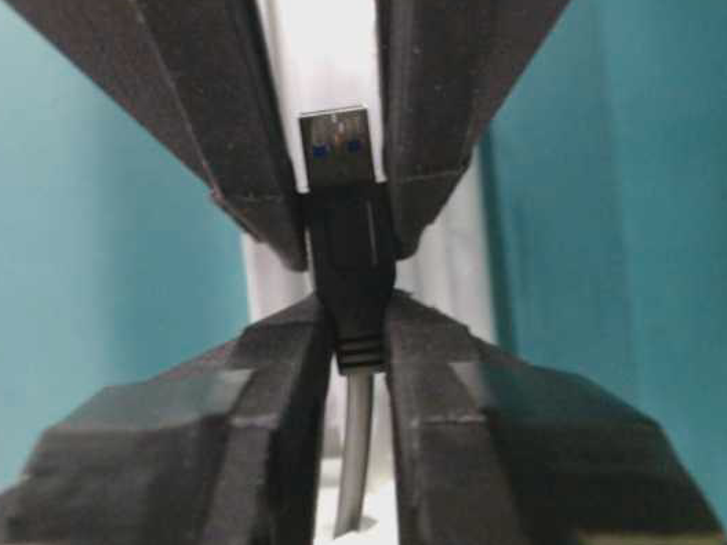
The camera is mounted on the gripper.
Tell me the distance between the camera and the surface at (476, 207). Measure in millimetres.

225

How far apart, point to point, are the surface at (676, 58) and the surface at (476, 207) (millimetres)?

81

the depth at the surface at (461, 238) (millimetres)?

224

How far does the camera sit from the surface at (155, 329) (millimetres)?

248

